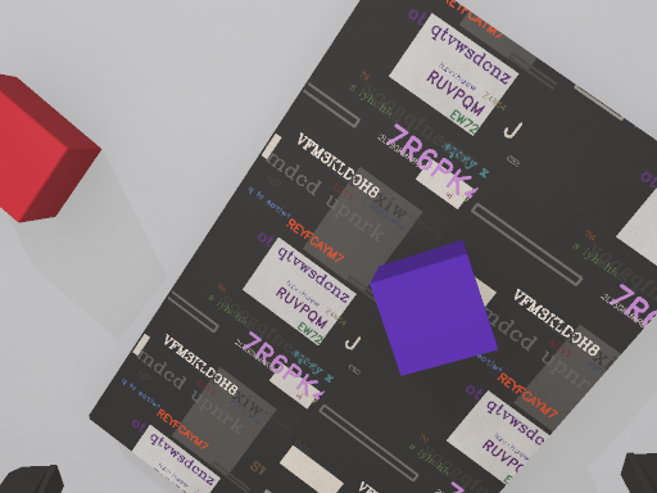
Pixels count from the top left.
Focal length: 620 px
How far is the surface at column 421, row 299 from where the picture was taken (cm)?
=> 17.8 cm
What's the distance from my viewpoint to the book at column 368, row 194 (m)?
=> 0.205 m
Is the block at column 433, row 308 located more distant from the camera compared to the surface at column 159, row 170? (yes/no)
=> no
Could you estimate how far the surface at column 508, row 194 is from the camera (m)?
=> 0.197 m
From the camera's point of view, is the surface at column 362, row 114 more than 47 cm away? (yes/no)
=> no
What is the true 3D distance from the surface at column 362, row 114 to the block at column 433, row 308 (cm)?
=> 6.8 cm
